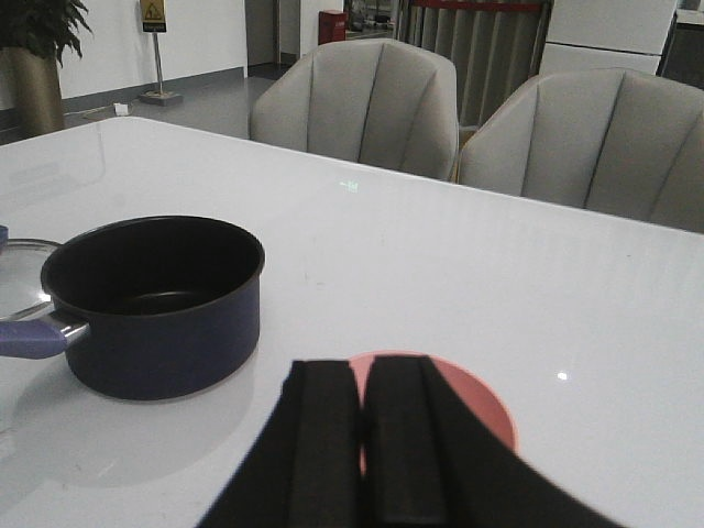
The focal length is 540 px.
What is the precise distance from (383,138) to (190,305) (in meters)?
0.796

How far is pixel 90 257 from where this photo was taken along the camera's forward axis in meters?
0.479

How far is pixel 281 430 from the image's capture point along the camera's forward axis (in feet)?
0.281

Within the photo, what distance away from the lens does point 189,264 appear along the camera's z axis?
1.794 feet

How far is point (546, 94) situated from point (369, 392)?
3.633 feet

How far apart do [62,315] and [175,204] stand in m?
0.404

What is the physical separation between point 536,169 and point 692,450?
0.763m

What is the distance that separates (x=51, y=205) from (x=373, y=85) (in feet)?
2.466

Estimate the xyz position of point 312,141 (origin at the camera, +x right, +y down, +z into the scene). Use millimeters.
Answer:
(-85, -261, 1281)

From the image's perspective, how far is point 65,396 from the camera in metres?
0.425

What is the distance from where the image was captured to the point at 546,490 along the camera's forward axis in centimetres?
7.0

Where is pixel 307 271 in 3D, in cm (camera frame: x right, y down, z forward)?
(-4.7, 2.2, 61.8)

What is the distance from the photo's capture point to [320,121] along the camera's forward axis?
4.160 ft

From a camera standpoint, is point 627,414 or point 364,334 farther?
point 364,334

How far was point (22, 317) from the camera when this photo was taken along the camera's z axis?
51.1 centimetres

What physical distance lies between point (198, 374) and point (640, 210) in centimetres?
91.0

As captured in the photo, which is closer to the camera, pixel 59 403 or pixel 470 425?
pixel 470 425

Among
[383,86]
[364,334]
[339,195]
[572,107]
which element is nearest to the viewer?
[364,334]

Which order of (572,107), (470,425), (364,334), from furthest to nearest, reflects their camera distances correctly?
(572,107) → (364,334) → (470,425)

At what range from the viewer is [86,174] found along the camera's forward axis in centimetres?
84.6

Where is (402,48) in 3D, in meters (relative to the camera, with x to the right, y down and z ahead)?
(0.119, -0.454, 1.220)

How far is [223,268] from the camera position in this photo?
0.539 metres

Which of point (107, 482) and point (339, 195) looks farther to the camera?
point (339, 195)
